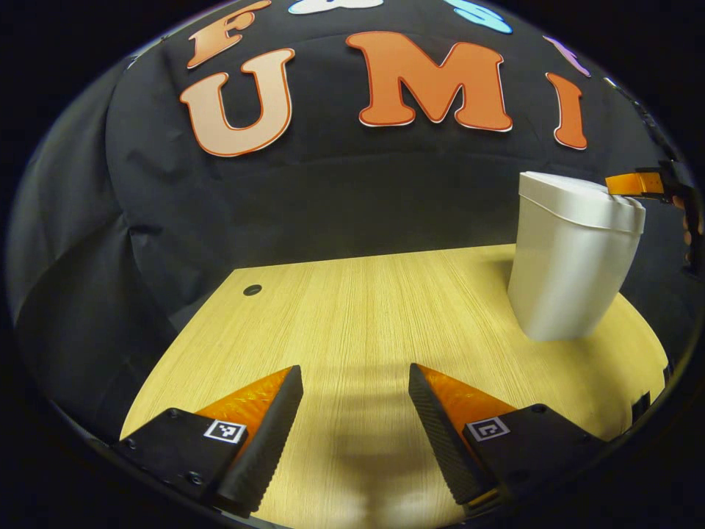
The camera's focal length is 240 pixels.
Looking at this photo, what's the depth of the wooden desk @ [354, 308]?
476 mm
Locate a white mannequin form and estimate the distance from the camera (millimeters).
There isn't a white mannequin form in this view.
